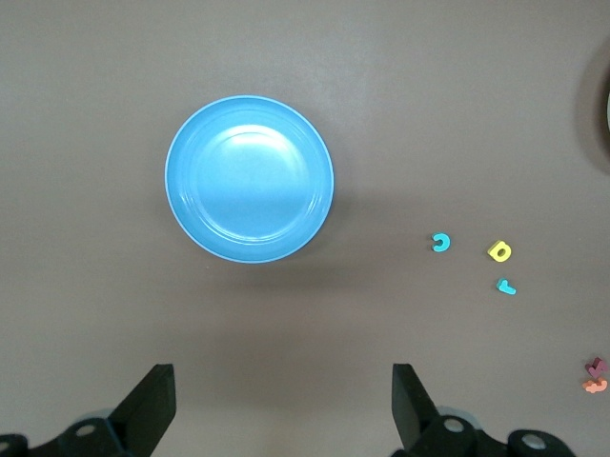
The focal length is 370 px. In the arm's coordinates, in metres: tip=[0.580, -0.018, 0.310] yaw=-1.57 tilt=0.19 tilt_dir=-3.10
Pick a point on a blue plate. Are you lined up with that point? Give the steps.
Blue plate: at (251, 179)
Spot straight below the gripper: (297, 213)
Offset right in the picture ~ -0.055 m
Offset up in the picture ~ 0.044 m
Picture right, in the arm's axes = (cos(yaw), sin(yaw)) = (cos(-1.57), sin(-1.57)) = (0.001, -1.000)
Picture up, in the arm's axes = (-sin(yaw), cos(yaw)) = (1.000, 0.001)
Move = offset right * picture right + offset up * picture up = -0.055 * (0.001, -1.000) + 0.044 * (1.000, 0.001) = (0.044, 0.055) m
Goal = tip + move = (0.580, -0.018) + (0.044, 0.055) = (0.624, 0.037) m
Distance to move = sqrt(0.044**2 + 0.055**2) = 0.070 m
Lined up (within 0.02 m)? 0.070 >= 0.02, so no
